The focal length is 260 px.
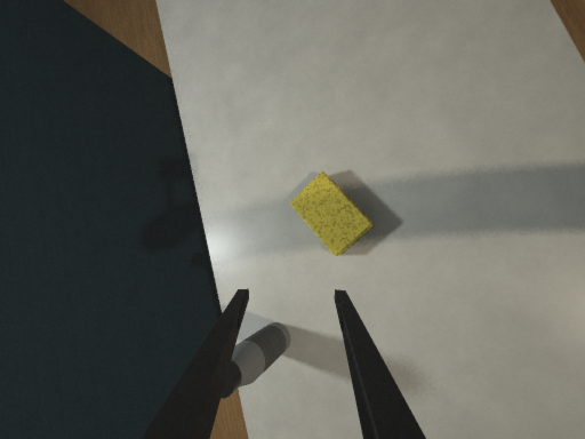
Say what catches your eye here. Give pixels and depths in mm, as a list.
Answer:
- sponge [331,214]: 327 mm
- bottle [255,356]: 283 mm

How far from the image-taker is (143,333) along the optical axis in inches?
23.41

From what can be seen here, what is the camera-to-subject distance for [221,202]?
0.424 m

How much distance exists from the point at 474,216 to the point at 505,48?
0.191 m

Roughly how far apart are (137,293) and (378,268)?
55.8cm

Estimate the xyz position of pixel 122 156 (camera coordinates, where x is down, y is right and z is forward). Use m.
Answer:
(-0.167, -0.447, 0.695)

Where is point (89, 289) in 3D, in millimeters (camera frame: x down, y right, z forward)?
(140, -403, 524)

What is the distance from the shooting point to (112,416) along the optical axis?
0.492 metres

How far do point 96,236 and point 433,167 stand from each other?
2.135ft

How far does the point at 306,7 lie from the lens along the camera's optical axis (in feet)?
1.289

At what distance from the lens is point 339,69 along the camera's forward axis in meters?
0.366

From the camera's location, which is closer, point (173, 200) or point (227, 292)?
point (227, 292)

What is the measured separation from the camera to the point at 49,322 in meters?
0.453

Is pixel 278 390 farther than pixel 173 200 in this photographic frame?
No

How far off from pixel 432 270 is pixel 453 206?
77 mm

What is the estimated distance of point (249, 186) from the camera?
40.6 cm

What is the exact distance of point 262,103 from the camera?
409mm

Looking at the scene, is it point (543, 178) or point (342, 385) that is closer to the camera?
point (543, 178)
